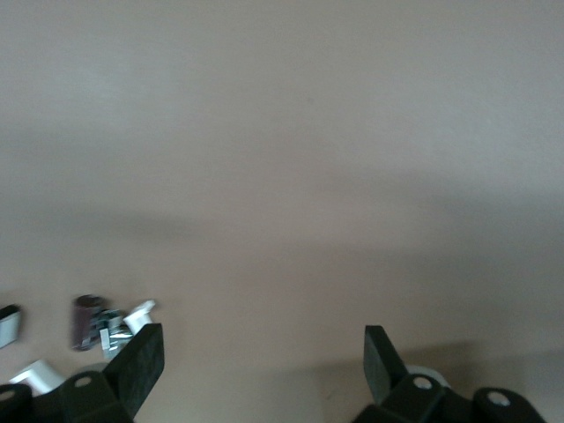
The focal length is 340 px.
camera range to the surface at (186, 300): 16.6 inches
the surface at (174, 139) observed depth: 14.8 inches
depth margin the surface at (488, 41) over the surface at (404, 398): 10.2 inches
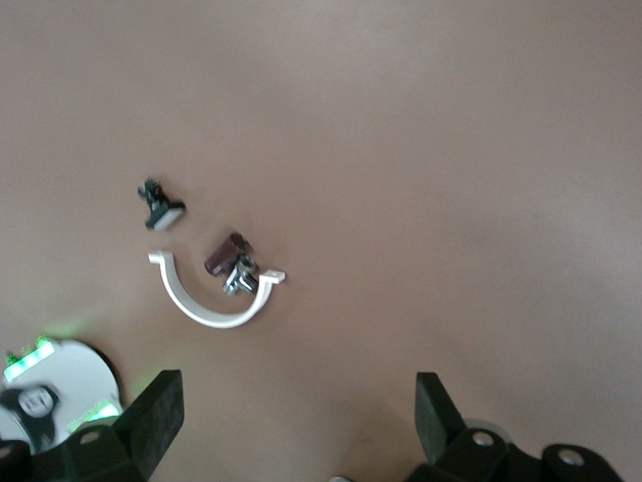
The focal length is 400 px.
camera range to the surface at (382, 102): 17.0 inches
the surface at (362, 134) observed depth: 17.6 inches
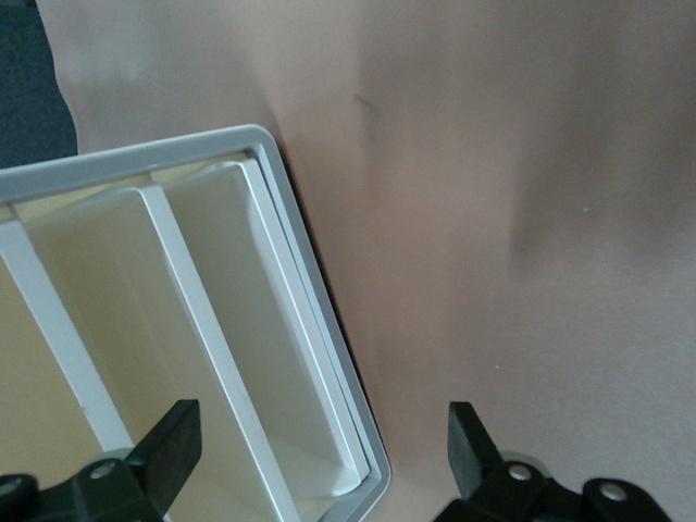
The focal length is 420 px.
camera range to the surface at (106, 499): 3.8 inches
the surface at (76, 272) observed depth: 9.0 inches
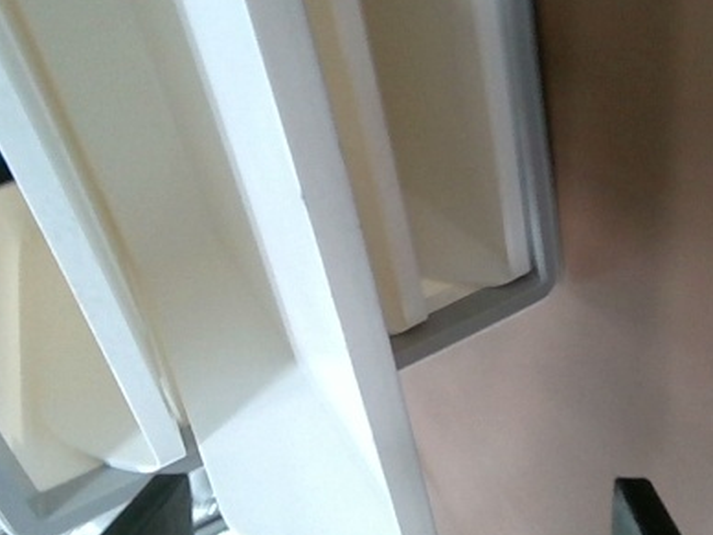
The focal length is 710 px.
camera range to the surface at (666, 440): 13.8 inches
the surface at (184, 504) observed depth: 6.1 inches
